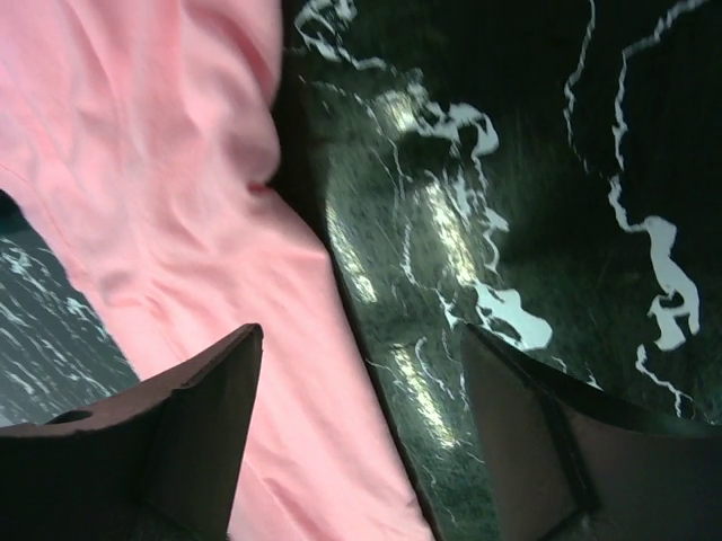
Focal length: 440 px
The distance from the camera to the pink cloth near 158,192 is 7.1 inches.
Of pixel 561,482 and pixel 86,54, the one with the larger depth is pixel 86,54.
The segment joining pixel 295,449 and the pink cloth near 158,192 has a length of 7.7 inches.
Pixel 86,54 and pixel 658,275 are 8.3 inches apart.
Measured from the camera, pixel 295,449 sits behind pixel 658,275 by 6.4 inches.
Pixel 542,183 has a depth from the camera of 5.2 inches.
